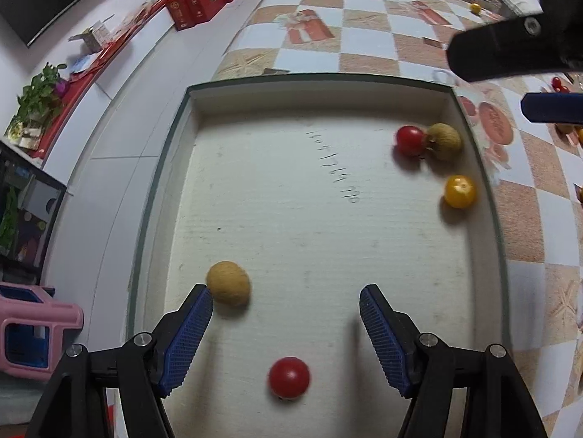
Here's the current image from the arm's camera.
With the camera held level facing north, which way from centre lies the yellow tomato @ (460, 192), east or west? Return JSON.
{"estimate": "east"}

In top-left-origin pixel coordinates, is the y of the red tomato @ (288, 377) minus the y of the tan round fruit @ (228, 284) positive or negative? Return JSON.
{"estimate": "positive"}

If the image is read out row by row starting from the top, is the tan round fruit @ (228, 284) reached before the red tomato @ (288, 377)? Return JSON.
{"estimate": "yes"}

